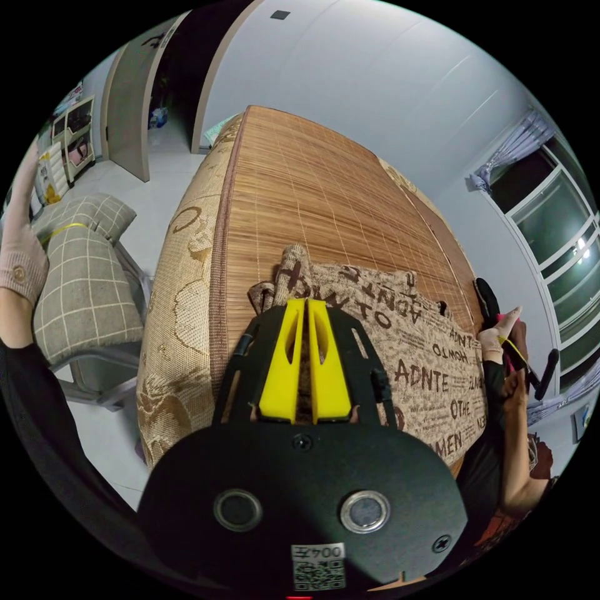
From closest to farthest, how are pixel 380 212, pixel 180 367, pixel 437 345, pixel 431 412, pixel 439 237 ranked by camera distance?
pixel 180 367, pixel 431 412, pixel 437 345, pixel 380 212, pixel 439 237

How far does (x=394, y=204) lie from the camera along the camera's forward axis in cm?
63.7

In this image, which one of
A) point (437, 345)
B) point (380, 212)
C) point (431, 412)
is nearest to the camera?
point (431, 412)

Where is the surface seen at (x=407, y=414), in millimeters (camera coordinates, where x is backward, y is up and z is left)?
(-210, -168, -161)

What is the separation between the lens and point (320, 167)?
46.1cm

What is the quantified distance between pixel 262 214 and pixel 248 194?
0.057 m

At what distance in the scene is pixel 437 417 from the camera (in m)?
0.236

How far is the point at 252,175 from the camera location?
29.7cm

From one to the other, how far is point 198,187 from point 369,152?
134.4cm

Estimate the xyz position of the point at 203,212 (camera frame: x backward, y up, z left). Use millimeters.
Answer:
(-228, 144, 155)

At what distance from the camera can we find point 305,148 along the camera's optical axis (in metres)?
0.499

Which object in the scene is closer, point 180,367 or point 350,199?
point 180,367

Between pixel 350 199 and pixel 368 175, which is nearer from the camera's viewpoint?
pixel 350 199

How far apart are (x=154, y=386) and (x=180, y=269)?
0.145 metres

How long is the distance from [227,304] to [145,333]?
0.435 feet

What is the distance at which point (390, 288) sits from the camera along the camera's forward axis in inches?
12.82

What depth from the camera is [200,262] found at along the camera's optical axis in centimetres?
19.6

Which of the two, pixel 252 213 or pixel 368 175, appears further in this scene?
pixel 368 175

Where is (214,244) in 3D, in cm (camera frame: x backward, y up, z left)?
(-21.0, 8.1, 11.8)

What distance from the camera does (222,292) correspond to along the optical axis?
191 millimetres

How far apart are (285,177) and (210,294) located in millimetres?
329

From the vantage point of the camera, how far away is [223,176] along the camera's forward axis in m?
0.269

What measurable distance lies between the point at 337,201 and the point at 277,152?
0.789 ft
